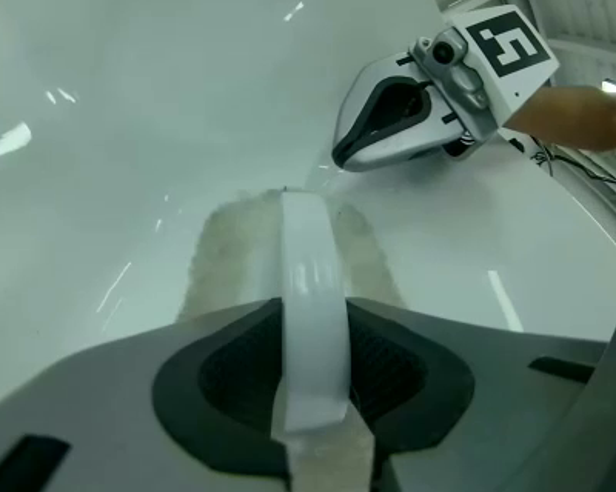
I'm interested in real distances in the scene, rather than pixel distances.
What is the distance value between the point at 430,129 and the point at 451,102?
0.033 m

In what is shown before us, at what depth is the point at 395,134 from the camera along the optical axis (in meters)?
0.157

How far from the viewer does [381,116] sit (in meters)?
0.179

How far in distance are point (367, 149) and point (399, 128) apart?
0.032 meters

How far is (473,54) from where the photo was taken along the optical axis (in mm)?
116

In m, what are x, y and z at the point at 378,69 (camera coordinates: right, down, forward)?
(0.062, -0.146, 0.156)

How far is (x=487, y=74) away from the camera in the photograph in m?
0.118

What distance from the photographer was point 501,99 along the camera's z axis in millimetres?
121

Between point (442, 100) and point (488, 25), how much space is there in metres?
0.078

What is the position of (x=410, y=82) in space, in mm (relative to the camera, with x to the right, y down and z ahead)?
(90, -134, 156)

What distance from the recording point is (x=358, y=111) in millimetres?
163

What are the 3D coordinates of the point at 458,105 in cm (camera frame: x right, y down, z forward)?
(12.4, -10.6, 14.5)

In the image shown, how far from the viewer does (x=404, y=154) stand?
0.530ft

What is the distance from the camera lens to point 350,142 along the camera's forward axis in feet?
0.542

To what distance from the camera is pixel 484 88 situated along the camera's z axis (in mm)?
130
